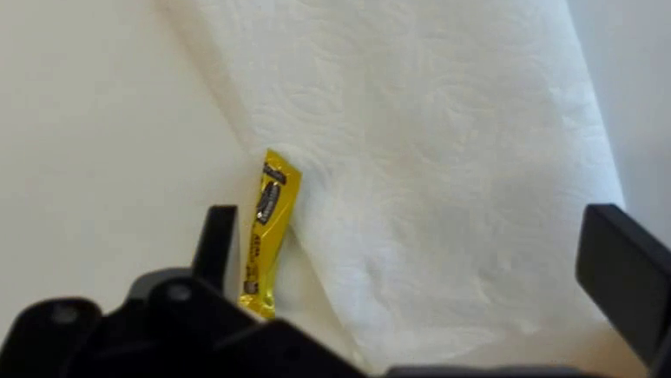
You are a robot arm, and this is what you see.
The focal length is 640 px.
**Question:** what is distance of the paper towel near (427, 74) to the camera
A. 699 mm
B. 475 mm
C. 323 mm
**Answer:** C.

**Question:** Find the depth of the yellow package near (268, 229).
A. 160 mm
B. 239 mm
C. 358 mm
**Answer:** C.

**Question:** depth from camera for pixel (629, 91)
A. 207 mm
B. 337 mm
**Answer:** B.

